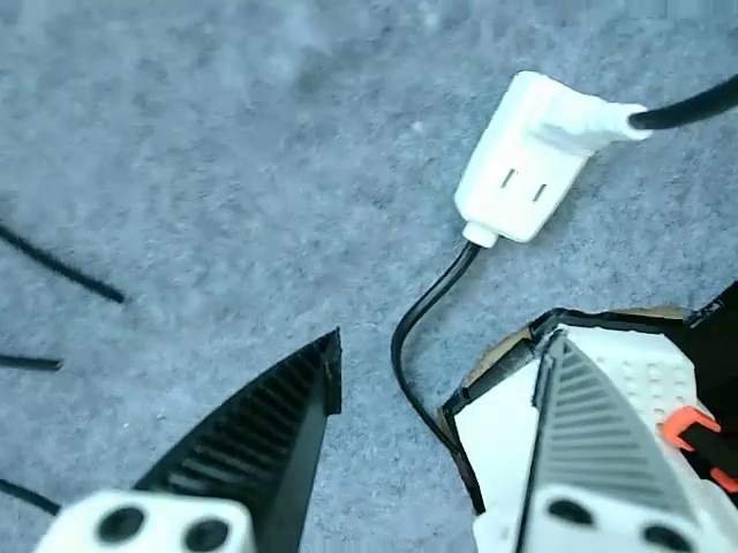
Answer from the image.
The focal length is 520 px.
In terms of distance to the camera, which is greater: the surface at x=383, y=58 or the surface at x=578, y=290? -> the surface at x=578, y=290
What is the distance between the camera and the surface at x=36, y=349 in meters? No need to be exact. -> 0.21 m
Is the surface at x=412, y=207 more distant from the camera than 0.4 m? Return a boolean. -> false
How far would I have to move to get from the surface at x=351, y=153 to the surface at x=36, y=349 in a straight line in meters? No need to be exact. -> 0.15 m
